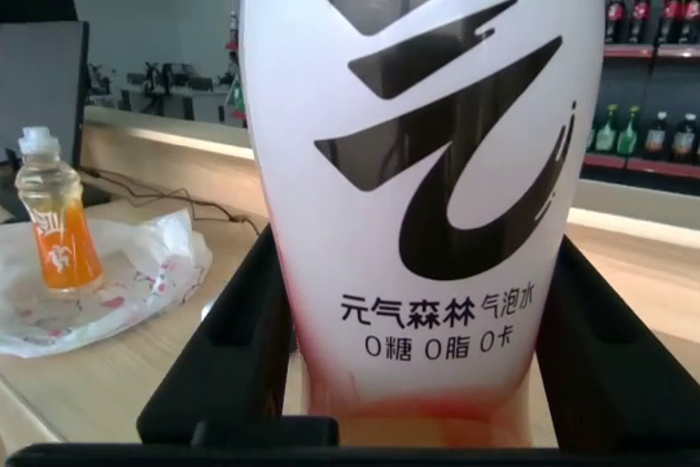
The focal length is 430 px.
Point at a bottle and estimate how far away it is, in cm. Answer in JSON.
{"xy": [48, 182], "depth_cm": 54.4}
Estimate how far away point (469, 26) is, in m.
0.056
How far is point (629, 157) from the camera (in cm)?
171.3
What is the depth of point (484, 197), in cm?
6.7
